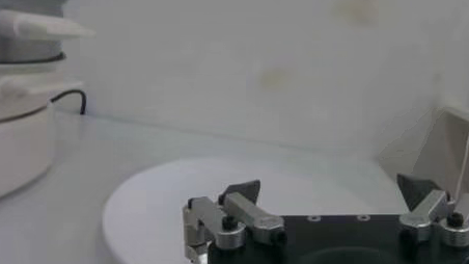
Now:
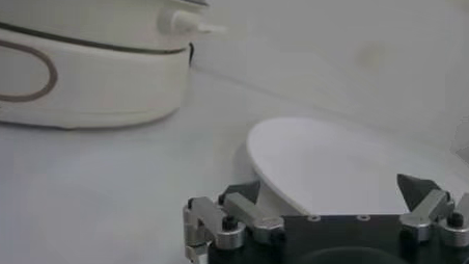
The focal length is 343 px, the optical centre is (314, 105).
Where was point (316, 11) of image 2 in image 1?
[211, 41]
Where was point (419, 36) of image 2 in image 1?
[318, 53]
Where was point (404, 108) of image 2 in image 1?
[315, 124]
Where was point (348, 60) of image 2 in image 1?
[251, 85]
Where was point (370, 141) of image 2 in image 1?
[269, 168]
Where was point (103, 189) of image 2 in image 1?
out of view
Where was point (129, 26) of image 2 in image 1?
out of view
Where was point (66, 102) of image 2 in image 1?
out of view
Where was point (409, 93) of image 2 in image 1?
[317, 108]
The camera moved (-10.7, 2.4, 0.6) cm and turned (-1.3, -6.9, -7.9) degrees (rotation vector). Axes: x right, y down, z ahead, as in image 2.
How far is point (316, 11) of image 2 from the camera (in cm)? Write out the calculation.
Same point in image 1: (211, 41)
Lens distortion: small
With the camera's turn undone = (211, 41) rotated by (1.3, 6.9, 7.9) degrees = (264, 24)
Disparity in x = 264 - 316 = -52 px
Pixels from centre = 264 - 314 = -50 px
Depth = (focal length · move right - pixels from centre · move ahead) / disparity = (343 · (-10.7) - (-50) · 0.6) / (-52) = (-3670.1 - (-30)) / (-52) = -3640.1 / (-52) = 70.0 cm
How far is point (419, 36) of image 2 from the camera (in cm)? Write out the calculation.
Same point in image 1: (318, 53)
Lens distortion: small
With the camera's turn undone = (318, 53) rotated by (1.3, 6.9, 7.9) degrees = (367, 48)
Disparity in x = 367 - 419 = -52 px
Pixels from centre = 367 - 314 = 53 px
Depth = (focal length · move right - pixels from centre · move ahead) / disparity = (343 · (-10.7) - 53 · 0.6) / (-52) = (-3670.1 - 31.8) / (-52) = -3701.9 / (-52) = 71.2 cm
